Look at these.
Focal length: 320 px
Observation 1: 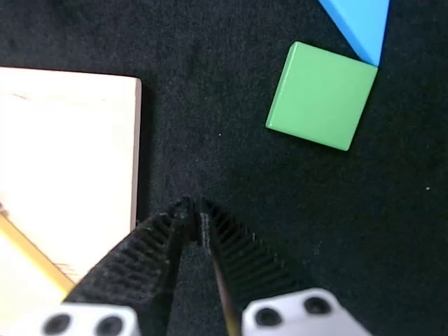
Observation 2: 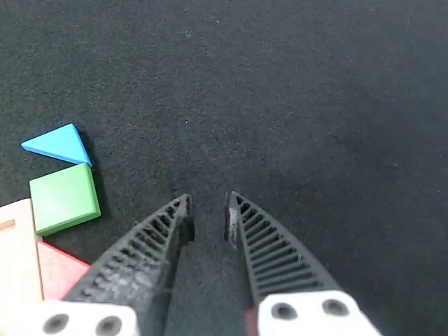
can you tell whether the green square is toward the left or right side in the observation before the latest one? right
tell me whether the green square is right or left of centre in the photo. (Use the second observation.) left
